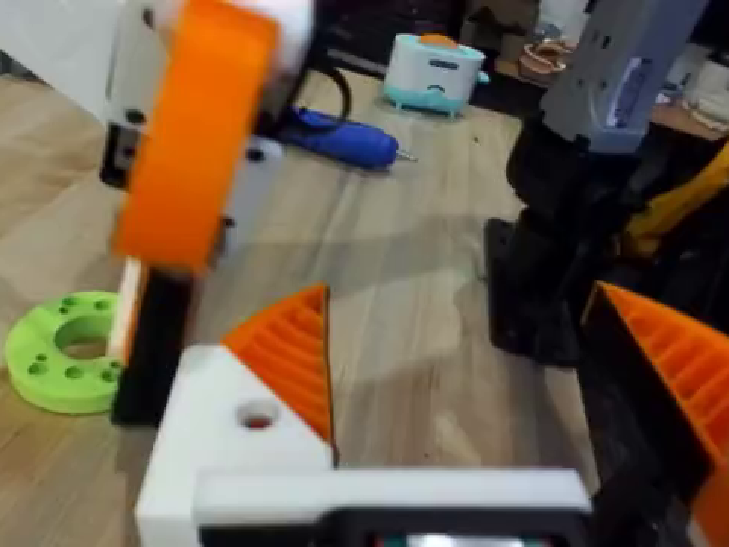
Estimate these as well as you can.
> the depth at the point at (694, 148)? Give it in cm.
Roughly 186 centimeters from the viewpoint.
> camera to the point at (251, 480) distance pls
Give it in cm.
Maybe 10 centimeters.
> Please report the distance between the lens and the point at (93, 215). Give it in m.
0.45 meters, roughly.
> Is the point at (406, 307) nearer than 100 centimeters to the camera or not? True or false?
true
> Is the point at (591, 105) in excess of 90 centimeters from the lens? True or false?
false
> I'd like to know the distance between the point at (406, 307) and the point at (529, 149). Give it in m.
Close to 0.15 meters.
